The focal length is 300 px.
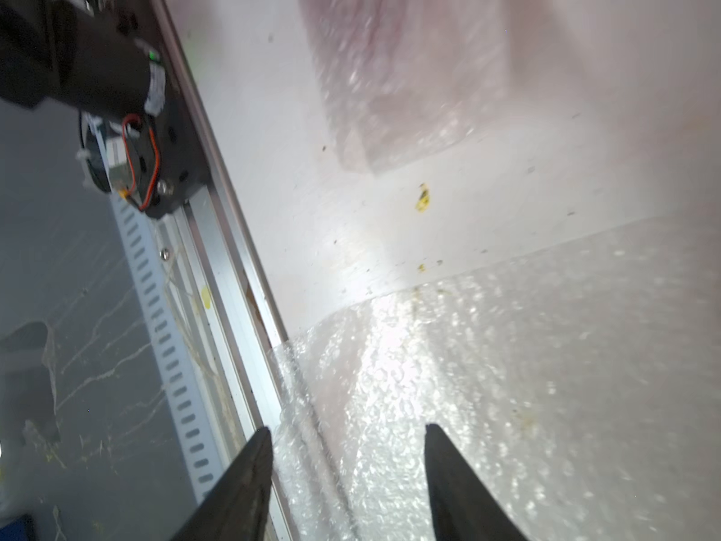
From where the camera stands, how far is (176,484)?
24.9 centimetres

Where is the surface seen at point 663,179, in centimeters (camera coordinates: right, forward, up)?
(13.7, 14.0, 3.8)

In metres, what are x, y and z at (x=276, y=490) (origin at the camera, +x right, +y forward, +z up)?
(-0.060, 0.214, -0.146)

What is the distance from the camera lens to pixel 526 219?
159 mm

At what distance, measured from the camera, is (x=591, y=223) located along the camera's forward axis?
0.15 metres

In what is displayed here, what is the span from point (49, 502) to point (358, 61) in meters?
0.50

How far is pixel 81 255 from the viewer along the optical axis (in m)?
0.30

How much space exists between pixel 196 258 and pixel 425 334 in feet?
0.62

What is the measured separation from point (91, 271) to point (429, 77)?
346 mm

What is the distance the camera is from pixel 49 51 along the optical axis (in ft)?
0.60

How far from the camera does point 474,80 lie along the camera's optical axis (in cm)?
17.0

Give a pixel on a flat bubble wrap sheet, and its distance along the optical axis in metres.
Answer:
(517, 375), 0.160 metres

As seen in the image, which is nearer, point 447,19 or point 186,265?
point 447,19

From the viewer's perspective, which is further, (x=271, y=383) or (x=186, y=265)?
(x=186, y=265)

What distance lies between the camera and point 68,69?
19.3 centimetres

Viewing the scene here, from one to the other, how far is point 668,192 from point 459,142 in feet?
0.31

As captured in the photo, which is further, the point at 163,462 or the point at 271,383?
the point at 163,462

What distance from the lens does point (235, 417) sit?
22.7cm
